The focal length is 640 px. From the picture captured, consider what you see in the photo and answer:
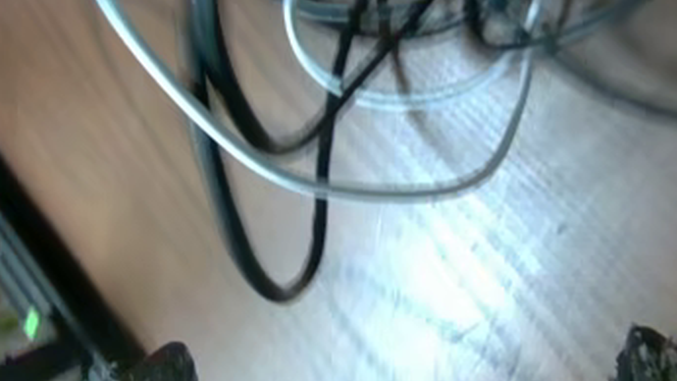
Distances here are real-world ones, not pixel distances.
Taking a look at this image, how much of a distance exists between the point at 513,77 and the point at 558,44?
0.061ft

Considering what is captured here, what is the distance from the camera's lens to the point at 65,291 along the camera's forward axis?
0.406 m

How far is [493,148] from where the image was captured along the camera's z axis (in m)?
0.216

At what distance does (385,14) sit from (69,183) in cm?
25.3

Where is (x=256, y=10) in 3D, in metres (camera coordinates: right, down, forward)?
(-0.034, -0.075, 0.267)

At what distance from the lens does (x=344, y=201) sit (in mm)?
265

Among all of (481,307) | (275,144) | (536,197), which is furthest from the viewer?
(275,144)

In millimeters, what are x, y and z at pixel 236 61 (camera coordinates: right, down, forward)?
(-44, -57, 282)

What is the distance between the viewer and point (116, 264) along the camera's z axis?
38.9 centimetres

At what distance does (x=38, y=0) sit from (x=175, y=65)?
11.8cm

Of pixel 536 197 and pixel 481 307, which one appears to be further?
pixel 481 307

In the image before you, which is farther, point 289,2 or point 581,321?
point 289,2

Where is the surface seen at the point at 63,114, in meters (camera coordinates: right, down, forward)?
(-0.159, -0.044, 0.382)

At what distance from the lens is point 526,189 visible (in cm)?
21.2

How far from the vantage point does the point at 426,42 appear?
8.71 inches

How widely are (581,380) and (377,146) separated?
0.368 feet

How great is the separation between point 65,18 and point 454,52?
0.782 ft

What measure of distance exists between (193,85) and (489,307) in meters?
0.169

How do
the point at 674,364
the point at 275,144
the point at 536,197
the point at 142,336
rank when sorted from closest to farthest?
the point at 674,364, the point at 536,197, the point at 275,144, the point at 142,336

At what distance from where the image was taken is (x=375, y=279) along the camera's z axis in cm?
26.5

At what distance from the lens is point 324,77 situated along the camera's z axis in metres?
0.254

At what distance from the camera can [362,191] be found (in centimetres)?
25.8

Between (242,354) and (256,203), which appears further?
(242,354)
